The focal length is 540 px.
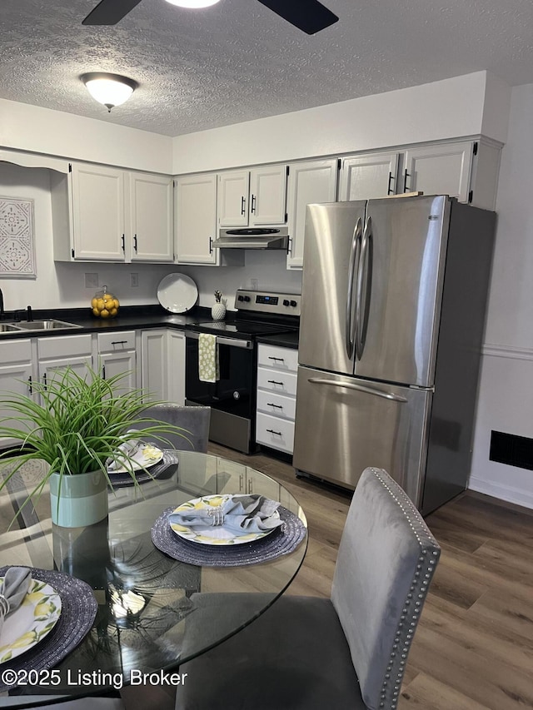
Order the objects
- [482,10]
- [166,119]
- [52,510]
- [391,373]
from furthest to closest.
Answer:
1. [166,119]
2. [391,373]
3. [482,10]
4. [52,510]

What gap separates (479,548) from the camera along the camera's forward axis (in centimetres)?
283

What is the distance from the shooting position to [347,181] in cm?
355

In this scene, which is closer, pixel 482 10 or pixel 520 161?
pixel 482 10

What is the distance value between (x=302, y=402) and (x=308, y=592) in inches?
53.2

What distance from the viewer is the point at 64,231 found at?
4258mm

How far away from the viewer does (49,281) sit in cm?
441

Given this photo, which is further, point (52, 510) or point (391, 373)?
point (391, 373)

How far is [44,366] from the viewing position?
386cm

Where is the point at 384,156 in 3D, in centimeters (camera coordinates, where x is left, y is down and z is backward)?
(-73, -123, -335)

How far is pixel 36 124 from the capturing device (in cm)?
392

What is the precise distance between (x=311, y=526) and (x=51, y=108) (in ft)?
11.2

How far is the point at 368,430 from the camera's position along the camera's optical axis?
10.4 ft

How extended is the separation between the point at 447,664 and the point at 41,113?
4.17m

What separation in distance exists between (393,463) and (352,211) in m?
1.45

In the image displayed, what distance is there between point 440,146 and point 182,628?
9.57 ft

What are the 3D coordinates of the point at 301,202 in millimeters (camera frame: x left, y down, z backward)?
(-250, -1076, -3830)

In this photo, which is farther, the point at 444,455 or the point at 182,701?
the point at 444,455

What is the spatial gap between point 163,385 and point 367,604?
142 inches

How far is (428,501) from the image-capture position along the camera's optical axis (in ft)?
10.2

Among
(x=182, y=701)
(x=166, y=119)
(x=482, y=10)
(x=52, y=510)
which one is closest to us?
(x=182, y=701)

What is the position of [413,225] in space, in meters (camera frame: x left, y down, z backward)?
(-0.77, -0.68, -2.83)

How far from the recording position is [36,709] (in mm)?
1211
